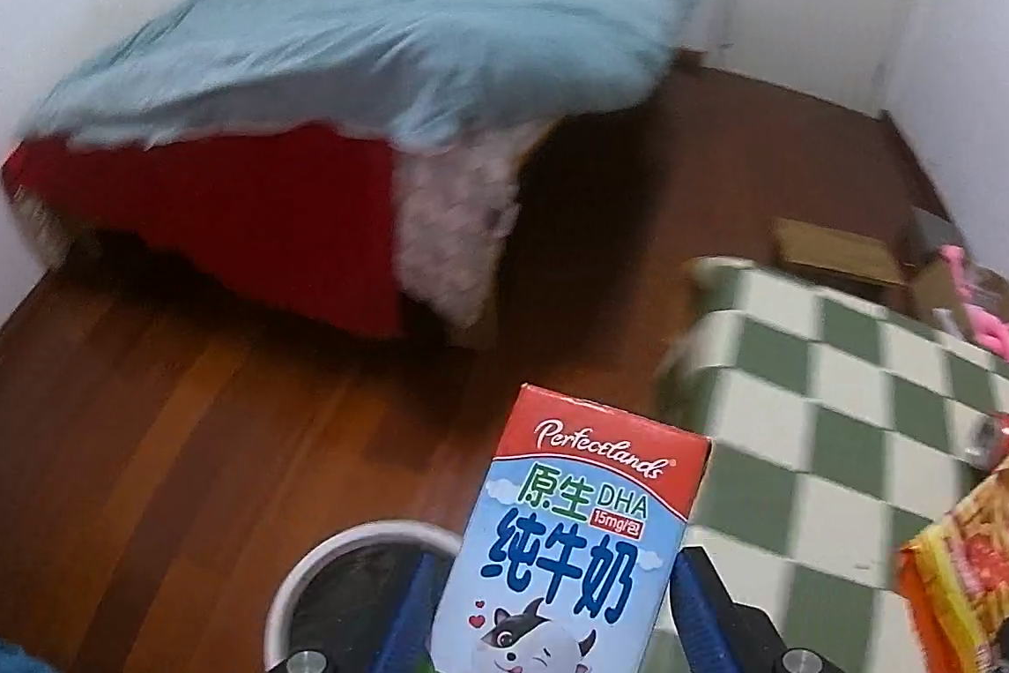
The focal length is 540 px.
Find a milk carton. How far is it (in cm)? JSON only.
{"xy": [574, 534], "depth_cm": 11.4}
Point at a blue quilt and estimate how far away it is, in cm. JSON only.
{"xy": [417, 40], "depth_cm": 49.5}
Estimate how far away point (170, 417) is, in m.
0.871
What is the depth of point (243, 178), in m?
0.710
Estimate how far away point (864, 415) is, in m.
0.410
